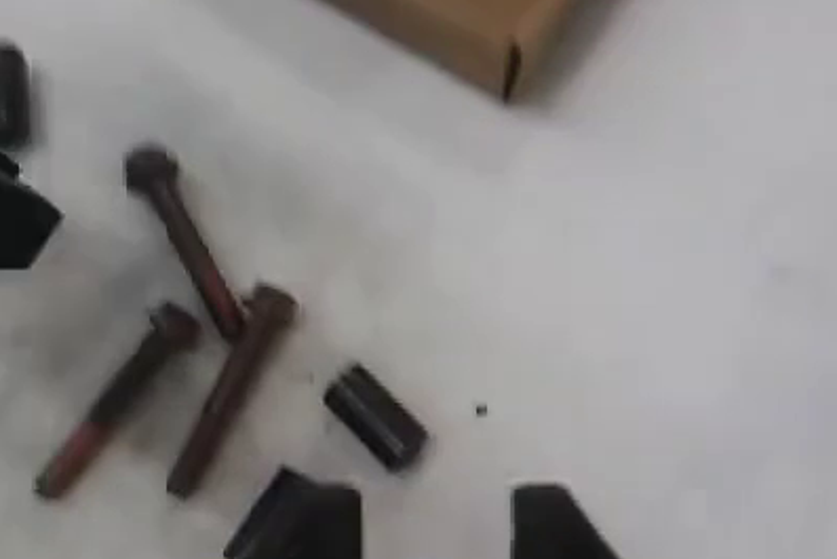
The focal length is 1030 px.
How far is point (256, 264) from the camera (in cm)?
37.2
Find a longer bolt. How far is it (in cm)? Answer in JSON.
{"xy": [270, 304], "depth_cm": 35.3}
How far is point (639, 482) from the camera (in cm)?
34.5
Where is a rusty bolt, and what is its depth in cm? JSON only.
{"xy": [152, 171], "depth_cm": 36.8}
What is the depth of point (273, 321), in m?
0.35
